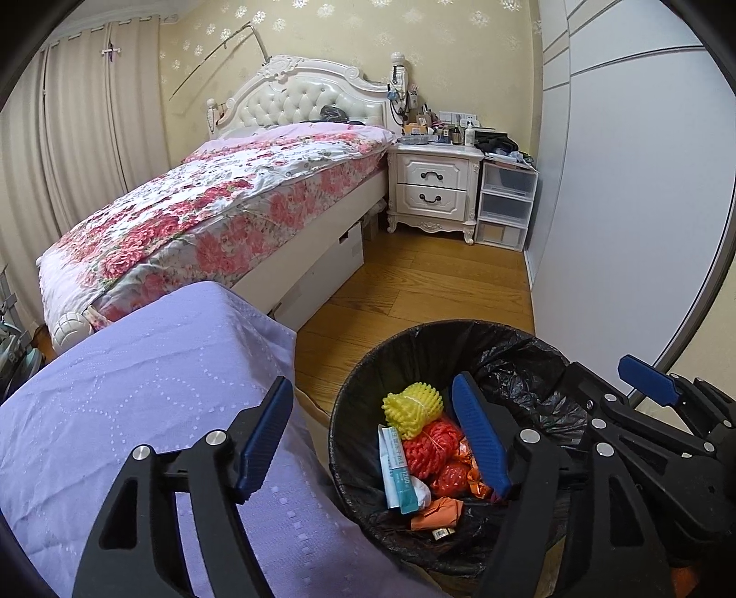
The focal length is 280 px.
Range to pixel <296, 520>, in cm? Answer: 11.1 cm from the camera.
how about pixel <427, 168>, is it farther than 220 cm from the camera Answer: No
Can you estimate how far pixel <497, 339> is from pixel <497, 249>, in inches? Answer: Looks like 56.6 in.
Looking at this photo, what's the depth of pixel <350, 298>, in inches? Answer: Its depth is about 49.8 in.
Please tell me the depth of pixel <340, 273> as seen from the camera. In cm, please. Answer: Roughly 128.3 cm from the viewpoint.
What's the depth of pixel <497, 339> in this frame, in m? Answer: The depth is 0.318 m.
